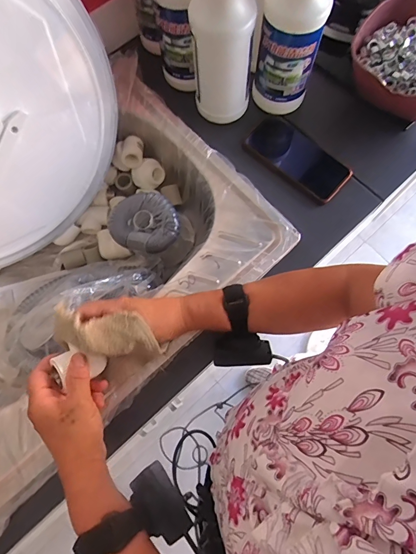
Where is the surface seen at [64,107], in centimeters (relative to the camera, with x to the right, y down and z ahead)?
(-19.5, -23.1, 48.4)

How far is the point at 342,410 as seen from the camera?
0.827 feet

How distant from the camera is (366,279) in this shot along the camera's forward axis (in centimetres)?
38.4

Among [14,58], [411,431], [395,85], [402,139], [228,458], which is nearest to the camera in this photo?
[411,431]

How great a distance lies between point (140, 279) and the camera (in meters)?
0.55

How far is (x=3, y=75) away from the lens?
0.42 m

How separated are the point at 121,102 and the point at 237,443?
533 mm

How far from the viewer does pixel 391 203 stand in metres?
1.36

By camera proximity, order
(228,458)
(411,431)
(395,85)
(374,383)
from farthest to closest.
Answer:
1. (395,85)
2. (228,458)
3. (374,383)
4. (411,431)

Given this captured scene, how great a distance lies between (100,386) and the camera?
1.383 ft

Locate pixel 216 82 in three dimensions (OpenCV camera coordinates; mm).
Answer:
(12, -277, 499)

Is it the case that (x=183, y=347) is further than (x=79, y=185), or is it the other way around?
(x=79, y=185)

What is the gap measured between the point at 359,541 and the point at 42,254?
0.62m

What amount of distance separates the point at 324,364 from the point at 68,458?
249mm

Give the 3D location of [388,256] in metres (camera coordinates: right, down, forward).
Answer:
(0.726, -0.085, 1.417)

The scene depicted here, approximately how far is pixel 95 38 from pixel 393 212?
4.251 ft

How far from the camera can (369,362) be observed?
257 mm

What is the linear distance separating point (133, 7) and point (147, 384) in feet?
1.88

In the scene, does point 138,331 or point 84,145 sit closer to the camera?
point 138,331

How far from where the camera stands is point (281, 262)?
0.50 metres

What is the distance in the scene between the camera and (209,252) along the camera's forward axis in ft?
1.65

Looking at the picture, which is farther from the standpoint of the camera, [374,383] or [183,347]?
[183,347]

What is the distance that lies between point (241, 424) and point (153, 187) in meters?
0.42
